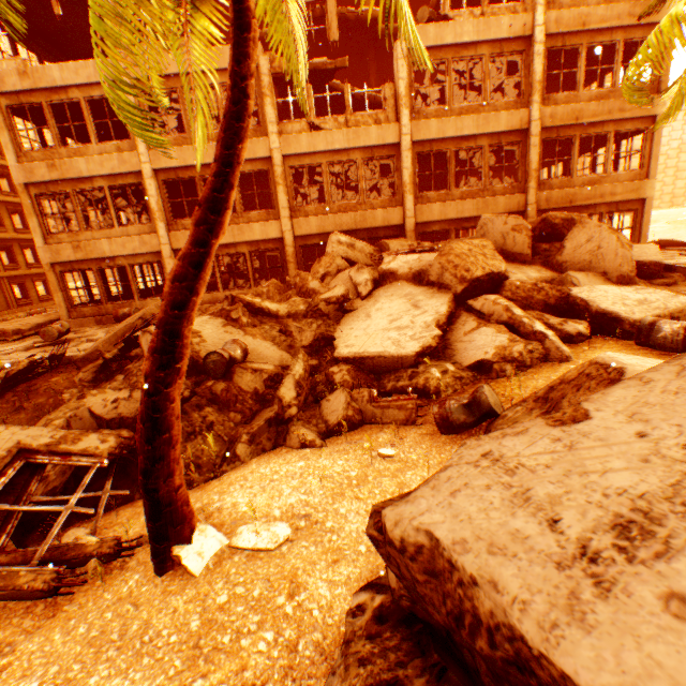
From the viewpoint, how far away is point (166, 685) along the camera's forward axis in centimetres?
213

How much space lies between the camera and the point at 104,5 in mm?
3121

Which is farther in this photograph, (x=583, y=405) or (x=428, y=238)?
(x=428, y=238)

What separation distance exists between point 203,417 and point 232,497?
1969mm

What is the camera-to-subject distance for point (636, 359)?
12.0 ft

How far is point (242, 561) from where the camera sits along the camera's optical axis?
3.14 meters

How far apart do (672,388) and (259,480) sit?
4082mm

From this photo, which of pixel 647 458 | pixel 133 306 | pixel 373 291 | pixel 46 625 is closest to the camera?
pixel 647 458

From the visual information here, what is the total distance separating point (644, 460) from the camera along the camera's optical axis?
136cm

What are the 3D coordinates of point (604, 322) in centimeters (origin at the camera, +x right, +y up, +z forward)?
(521, 42, 685)

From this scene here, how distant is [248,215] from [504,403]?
12.2 meters

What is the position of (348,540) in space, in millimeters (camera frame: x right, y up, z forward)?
(56, -1892, 3281)

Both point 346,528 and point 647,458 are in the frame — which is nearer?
point 647,458

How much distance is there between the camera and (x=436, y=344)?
23.0 feet

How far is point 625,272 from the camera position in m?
8.95

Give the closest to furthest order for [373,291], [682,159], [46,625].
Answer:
1. [46,625]
2. [373,291]
3. [682,159]

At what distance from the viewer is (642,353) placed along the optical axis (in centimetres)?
581

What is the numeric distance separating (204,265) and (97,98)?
15016 mm

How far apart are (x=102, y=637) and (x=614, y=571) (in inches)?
134

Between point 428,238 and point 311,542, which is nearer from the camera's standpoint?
point 311,542

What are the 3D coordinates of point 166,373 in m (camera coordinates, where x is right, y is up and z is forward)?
(-1.51, -0.26, 2.94)

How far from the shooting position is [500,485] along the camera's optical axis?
1531 mm

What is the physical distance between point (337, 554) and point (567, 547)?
2401mm
